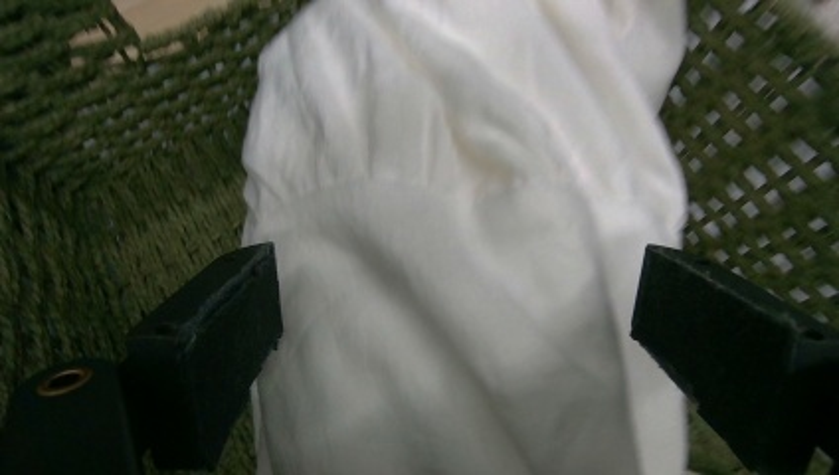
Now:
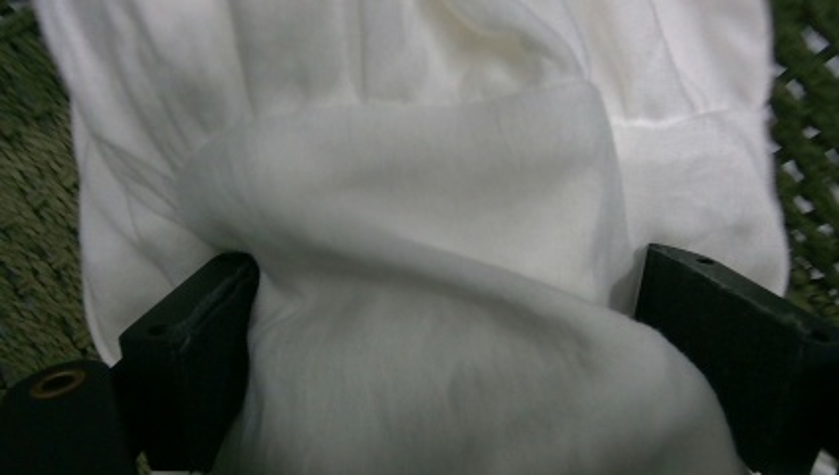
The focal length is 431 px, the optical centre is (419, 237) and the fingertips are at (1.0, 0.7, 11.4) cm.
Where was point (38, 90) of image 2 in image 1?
[224, 161]
